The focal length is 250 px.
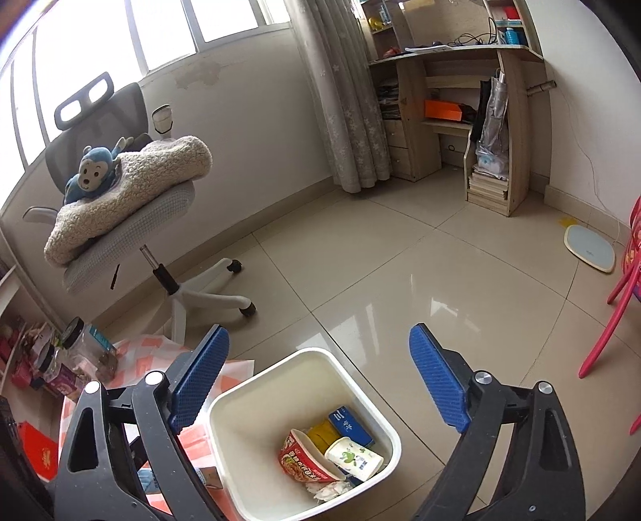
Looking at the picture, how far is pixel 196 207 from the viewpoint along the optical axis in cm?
116.0

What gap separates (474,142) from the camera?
818 millimetres

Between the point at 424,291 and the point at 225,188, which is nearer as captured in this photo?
the point at 424,291

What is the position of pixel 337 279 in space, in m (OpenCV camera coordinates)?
(0.060, 0.061, 0.861)

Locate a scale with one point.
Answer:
(589,248)

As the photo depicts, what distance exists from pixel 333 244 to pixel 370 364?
1.852ft

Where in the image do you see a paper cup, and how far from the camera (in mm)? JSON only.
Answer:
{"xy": [352, 459], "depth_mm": 318}

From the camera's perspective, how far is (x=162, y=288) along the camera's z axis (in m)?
1.19

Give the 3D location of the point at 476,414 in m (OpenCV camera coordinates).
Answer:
(0.046, 0.045, 0.051)

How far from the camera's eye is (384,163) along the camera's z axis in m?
1.24

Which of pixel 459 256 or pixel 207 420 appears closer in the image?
pixel 207 420

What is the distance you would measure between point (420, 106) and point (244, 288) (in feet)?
4.21

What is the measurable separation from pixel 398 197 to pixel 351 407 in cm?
103.2

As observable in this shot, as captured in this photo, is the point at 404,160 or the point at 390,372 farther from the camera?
the point at 404,160

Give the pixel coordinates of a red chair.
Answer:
(617, 312)

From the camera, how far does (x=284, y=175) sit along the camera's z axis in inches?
51.81

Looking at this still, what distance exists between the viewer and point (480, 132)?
747 mm

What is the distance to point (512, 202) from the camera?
794 millimetres

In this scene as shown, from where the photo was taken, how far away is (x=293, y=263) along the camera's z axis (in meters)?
1.01

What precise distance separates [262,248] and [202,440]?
0.97 m
